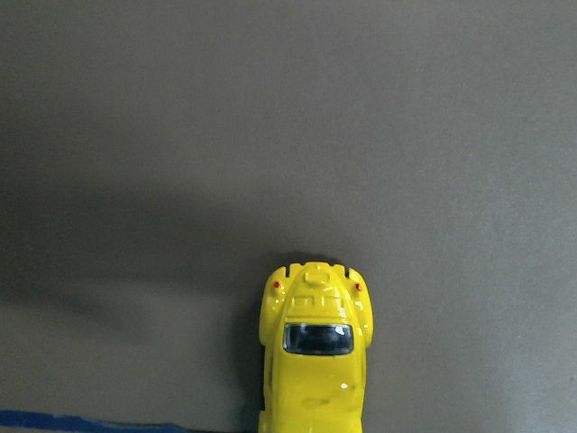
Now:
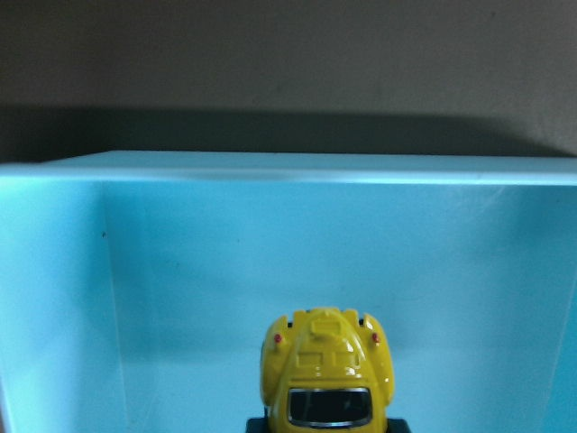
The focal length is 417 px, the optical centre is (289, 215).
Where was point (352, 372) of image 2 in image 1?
moved
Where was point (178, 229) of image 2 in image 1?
out of view
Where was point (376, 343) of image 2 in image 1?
moved
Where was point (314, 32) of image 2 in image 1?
out of view
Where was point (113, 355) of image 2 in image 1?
out of view
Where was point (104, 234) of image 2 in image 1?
out of view
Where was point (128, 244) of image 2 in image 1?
out of view
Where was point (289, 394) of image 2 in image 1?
moved
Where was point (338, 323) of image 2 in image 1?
moved
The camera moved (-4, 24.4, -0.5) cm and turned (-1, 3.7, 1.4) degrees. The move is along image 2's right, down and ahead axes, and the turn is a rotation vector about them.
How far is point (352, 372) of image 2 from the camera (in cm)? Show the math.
In image 1: it moved, so can't triangulate
Depth by eye ~ 13.0 cm
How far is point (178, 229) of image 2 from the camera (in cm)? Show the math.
In image 1: out of view, so can't triangulate
Depth by eye ~ 25.0 cm
